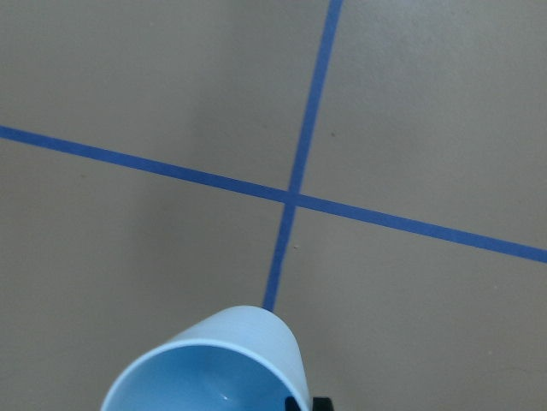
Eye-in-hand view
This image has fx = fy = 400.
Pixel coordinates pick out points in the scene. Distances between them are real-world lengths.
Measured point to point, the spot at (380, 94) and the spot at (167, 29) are 18.1 centimetres apart.
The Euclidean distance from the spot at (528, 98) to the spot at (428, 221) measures 12.1 centimetres.
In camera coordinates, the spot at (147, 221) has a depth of 33.3 centimetres.
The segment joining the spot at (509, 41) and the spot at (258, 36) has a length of 19.6 centimetres.
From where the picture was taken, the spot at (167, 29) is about 32.4 centimetres away.
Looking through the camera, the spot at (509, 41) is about 30.6 centimetres away.
